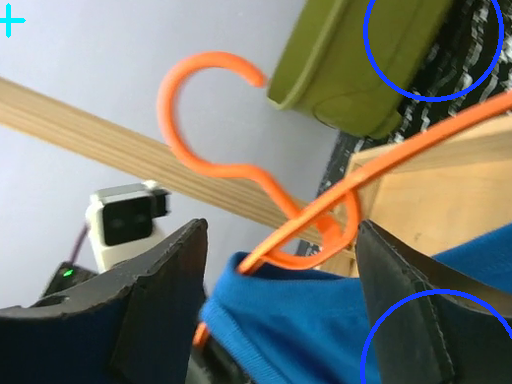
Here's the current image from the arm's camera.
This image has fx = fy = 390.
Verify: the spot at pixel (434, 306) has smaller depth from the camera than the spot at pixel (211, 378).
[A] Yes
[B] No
[A] Yes

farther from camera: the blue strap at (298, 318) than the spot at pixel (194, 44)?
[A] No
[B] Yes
[A] No

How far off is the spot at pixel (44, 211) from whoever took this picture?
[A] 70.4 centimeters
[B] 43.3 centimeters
[A] 70.4 centimeters

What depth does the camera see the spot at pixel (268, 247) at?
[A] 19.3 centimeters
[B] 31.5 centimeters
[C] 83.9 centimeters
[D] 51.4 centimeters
[A] 19.3 centimeters

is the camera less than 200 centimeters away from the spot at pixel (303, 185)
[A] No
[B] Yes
[B] Yes

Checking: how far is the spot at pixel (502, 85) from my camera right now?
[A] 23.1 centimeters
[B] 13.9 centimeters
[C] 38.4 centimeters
[C] 38.4 centimeters

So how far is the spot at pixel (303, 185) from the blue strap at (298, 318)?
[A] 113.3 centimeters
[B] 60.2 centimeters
[B] 60.2 centimeters

